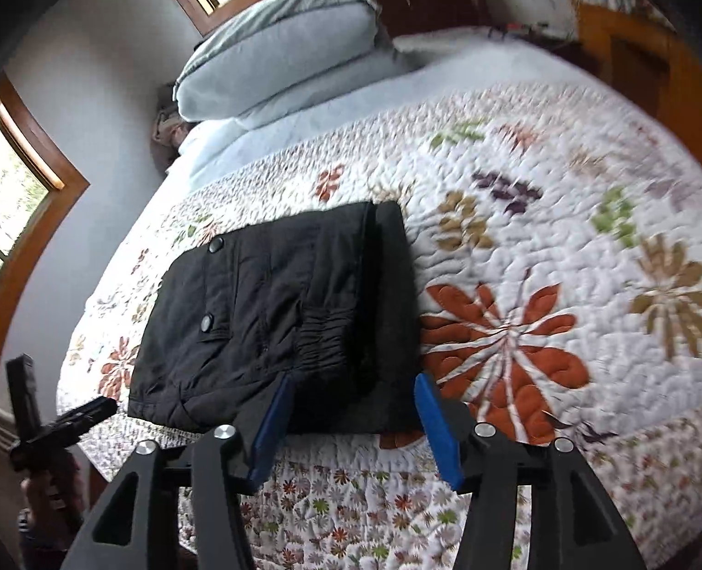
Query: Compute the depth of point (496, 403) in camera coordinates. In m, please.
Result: ~0.172 meters
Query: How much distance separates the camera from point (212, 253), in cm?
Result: ~27.7 centimeters
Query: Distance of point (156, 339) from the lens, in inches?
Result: ~10.7 inches
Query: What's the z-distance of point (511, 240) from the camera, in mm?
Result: ~238 millimeters
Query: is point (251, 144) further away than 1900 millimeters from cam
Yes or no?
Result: no
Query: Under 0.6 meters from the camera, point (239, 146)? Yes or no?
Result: no
